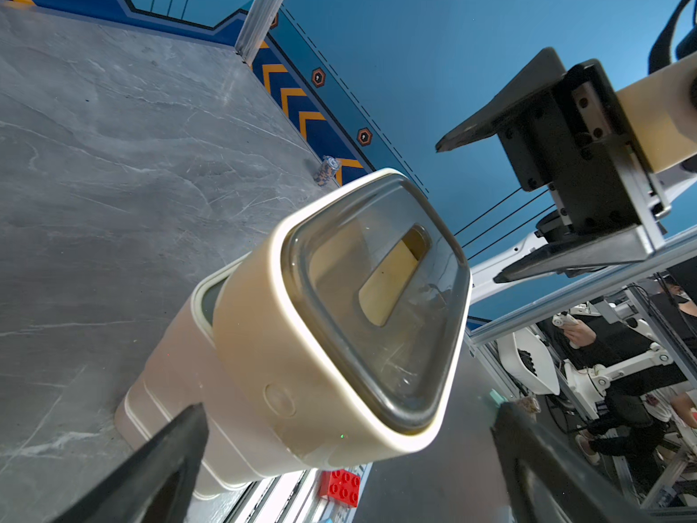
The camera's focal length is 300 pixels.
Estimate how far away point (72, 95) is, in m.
0.43
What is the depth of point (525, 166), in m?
0.23
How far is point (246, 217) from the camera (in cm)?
53.5
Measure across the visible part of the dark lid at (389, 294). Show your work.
Real span ≈ 10.4 cm
Endpoints: (326, 207), (447, 375)
Apparent span = sqrt((447 - 326)^2 + (375 - 207)^2) = 207 px
